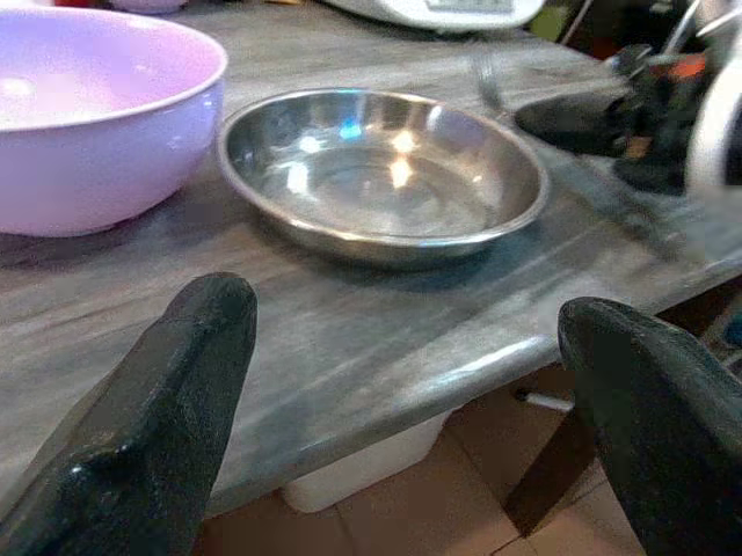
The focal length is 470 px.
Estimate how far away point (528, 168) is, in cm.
23.5
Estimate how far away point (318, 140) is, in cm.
25.8
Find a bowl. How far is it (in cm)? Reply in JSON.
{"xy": [392, 180], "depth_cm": 25.3}
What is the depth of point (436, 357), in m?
0.170
